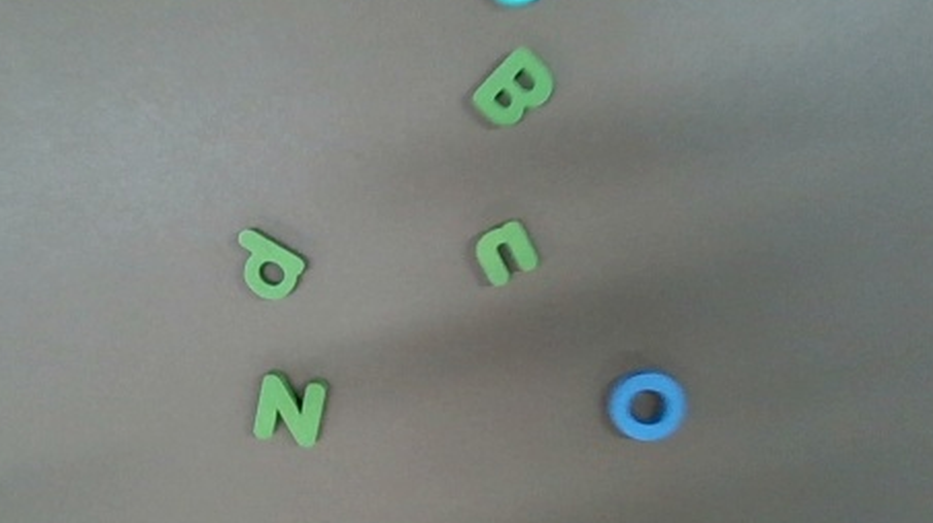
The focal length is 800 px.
How wide do my fingers need to spread to hold the small green letter seen at column 501, row 97 in inches? Return JSON.

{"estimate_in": 0.9}

Need the small green letter seen at column 501, row 97's length. In inches, please. Return JSON.

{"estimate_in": 1.3}

